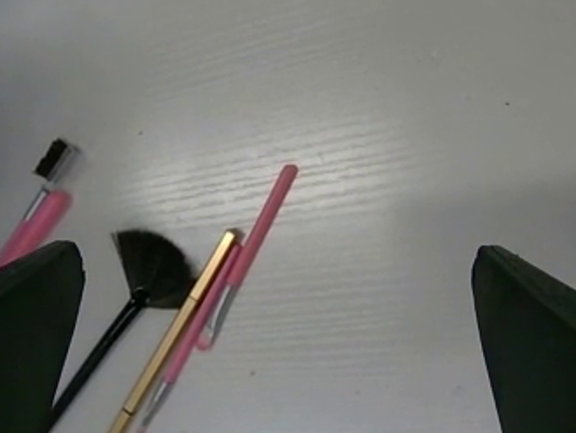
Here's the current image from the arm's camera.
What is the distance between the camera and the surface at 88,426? Approximately 0.382 m.
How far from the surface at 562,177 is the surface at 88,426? Approximately 0.276 m.
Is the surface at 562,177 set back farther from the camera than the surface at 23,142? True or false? False.
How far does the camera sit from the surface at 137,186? Approximately 0.361 m.
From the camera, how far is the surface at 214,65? Approximately 0.343 m.
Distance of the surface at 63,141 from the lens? Approximately 0.372 m.
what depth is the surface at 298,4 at Approximately 0.326 m.
